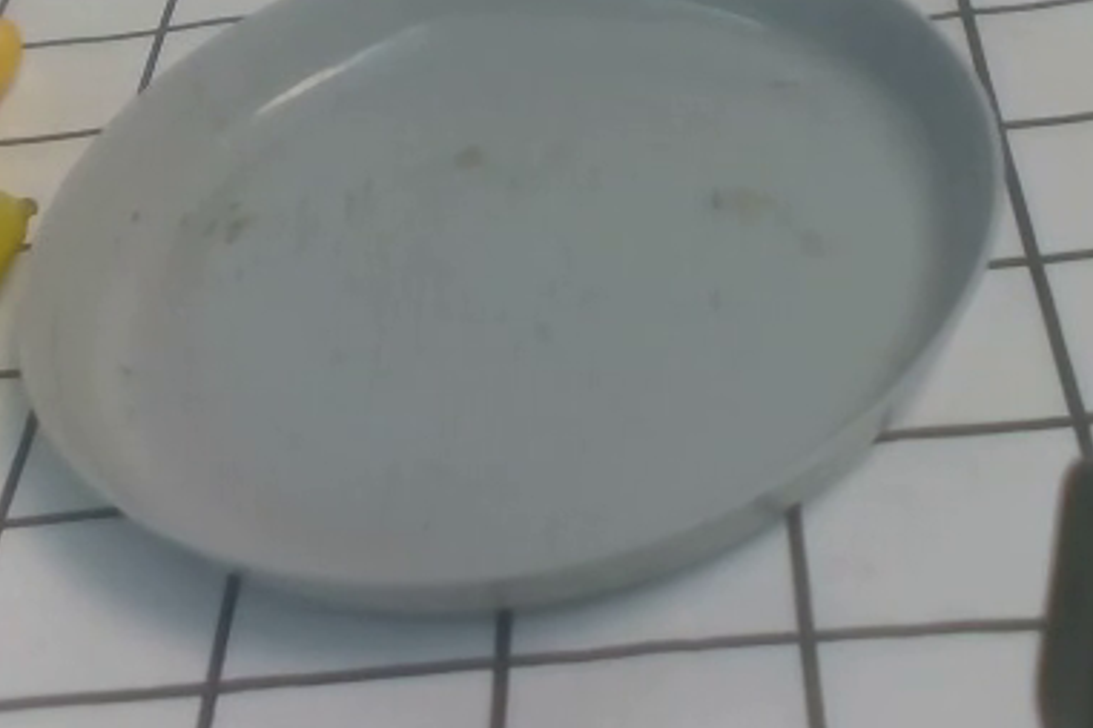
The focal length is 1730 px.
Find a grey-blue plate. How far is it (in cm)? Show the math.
Pixel: (506, 262)
Endpoints: (25, 386), (999, 151)
Size in the image = sqrt((999 - 25)**2 + (386 - 151)**2) = 1002 px
True size ~ 19.1 cm
Depth = focal length * true size / size in the image = 1730 * 19.1 / 1002 = 33.0 cm
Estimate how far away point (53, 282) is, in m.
0.359
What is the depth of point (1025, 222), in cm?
34.1
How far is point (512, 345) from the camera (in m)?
0.339
